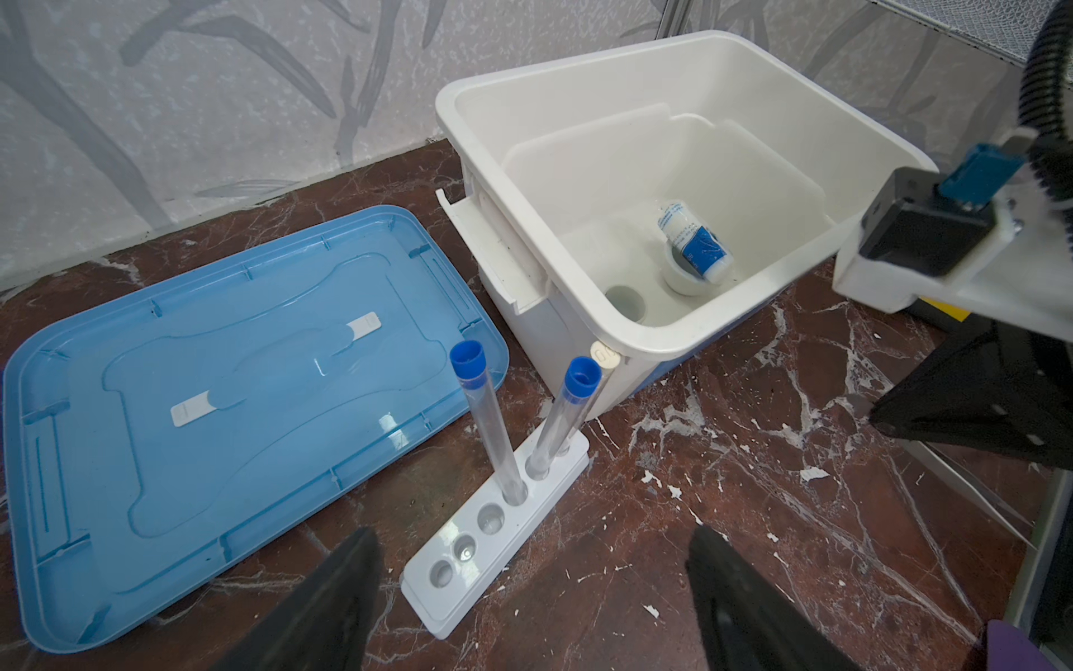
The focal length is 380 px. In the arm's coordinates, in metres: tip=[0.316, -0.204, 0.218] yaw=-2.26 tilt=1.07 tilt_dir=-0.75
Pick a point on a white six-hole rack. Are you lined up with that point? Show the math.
White six-hole rack: at (464, 570)
Spot straight below the gripper: (501, 591)
Gap right in the picture ≈ -0.024 m
Gap up in the picture ≈ 0.009 m
Picture right, in the arm's axes = (cos(yaw), sin(yaw)) = (cos(-2.26), sin(-2.26)) = (-0.636, -0.772)
Picture up, in the arm's axes = (-sin(yaw), cos(yaw)) = (0.772, -0.636)
Move = gap right · picture right + gap up · picture up = -0.024 · (-0.636, -0.772) + 0.009 · (0.772, -0.636) = (0.022, 0.013) m
Target = tip + move = (0.316, -0.204) + (0.022, 0.013) = (0.338, -0.191) m
Distance to move = √(0.022² + 0.013²) = 0.026 m
Lined up (within 0.02 m)? 0.026 ≥ 0.02, so no
